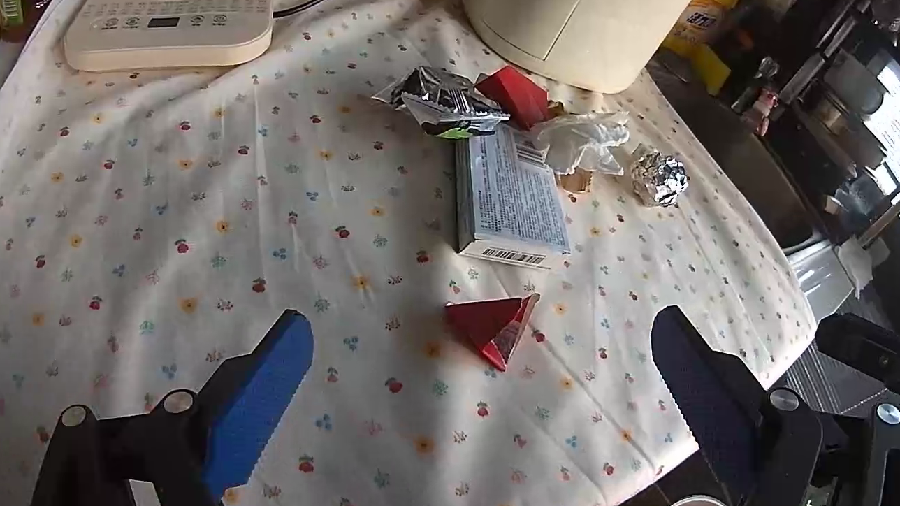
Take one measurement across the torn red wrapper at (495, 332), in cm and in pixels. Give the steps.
Actual span ~ 3.7 cm
Edge pixels: (492, 299), (499, 370)
Span in pixels = sqrt((499 - 492)**2 + (370 - 299)**2) = 71 px
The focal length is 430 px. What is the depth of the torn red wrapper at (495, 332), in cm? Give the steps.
Distance = focal length * actual span / span in pixels = 430 * 3.7 / 71 = 22.4 cm
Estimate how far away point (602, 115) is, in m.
0.297
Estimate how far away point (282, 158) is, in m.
0.238
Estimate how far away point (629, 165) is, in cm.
38.7
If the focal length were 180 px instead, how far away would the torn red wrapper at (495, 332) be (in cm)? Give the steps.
Distance = focal length * actual span / span in pixels = 180 * 3.7 / 71 = 9.4 cm
